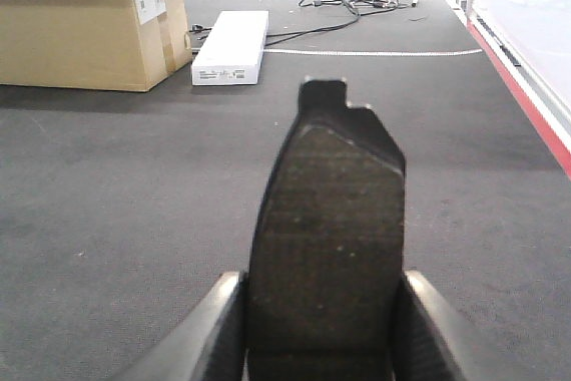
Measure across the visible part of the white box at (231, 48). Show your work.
True size ≈ 14.4 cm
Endpoints: (200, 48), (262, 48)
Size in the image = 262 − 200 = 62 px
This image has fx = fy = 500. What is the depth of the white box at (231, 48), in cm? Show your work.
Distance from the camera = focal length × true size ÷ size in the image = 500 × 14.4 ÷ 62 = 116.1 cm
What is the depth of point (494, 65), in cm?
115.8
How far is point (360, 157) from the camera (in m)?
0.116
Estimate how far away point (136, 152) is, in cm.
78.6
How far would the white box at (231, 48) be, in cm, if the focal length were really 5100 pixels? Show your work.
Distance from the camera = focal length × true size ÷ size in the image = 5100 × 14.4 ÷ 62 = 1184.5 cm
